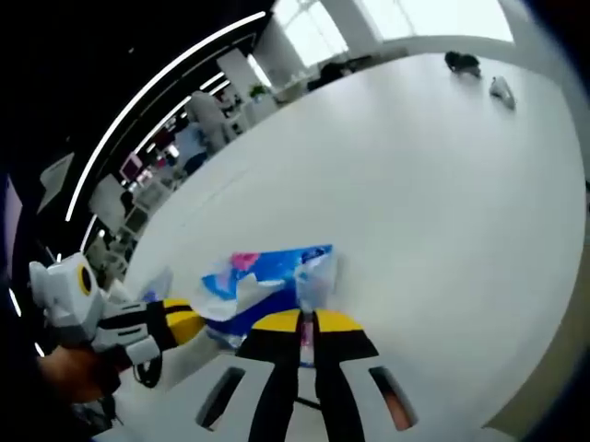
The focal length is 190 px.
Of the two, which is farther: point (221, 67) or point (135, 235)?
point (221, 67)

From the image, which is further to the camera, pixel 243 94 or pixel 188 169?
pixel 243 94

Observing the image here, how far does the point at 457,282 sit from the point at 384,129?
0.277 m

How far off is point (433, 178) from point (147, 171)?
379.6 centimetres

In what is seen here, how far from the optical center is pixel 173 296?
26.7 centimetres

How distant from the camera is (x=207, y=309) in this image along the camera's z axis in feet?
0.487

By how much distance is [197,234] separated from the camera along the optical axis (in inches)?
14.48

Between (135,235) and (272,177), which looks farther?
(135,235)

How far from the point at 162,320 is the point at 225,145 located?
9.096 feet

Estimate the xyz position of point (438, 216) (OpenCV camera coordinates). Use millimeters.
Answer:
(122, -7, 149)

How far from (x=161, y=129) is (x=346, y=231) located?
3252mm

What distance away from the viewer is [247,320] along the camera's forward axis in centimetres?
13.6

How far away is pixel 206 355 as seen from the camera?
16.3 centimetres

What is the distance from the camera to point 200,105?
1.914 m

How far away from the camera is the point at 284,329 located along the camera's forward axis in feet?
0.268

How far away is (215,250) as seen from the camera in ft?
0.944

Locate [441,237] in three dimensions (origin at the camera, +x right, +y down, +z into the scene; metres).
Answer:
(0.116, 0.010, 0.136)
